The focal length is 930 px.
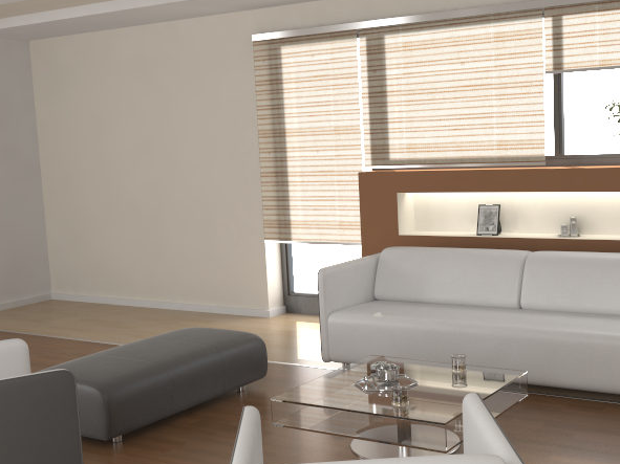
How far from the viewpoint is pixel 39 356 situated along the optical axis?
22.3 feet

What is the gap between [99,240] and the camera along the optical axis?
884cm

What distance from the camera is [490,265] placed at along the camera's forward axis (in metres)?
5.85

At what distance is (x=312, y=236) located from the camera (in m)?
7.41

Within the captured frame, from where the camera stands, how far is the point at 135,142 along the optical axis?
842cm

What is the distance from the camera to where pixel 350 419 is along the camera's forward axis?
4.06 meters

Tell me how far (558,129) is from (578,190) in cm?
56

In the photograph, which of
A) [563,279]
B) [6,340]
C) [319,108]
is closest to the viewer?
[6,340]

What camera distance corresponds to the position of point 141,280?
859 cm

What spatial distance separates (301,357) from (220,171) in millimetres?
2206

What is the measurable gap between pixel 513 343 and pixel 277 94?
319 cm

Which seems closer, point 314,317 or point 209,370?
point 209,370

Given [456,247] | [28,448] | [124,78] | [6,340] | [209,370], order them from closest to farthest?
[28,448], [6,340], [209,370], [456,247], [124,78]

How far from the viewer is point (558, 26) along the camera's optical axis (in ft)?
19.9

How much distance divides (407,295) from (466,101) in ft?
4.82

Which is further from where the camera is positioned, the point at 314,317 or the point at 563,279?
the point at 314,317

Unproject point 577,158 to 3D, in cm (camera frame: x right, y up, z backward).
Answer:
(184, 50, -633)

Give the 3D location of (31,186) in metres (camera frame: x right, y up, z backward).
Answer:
(-2.68, 0.43, -9.11)

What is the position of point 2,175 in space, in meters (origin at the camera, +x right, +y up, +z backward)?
(-2.86, 0.53, -8.84)

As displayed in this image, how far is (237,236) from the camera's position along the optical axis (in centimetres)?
787

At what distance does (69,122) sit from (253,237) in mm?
2357

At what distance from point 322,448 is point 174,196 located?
420 cm

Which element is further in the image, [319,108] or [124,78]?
[124,78]
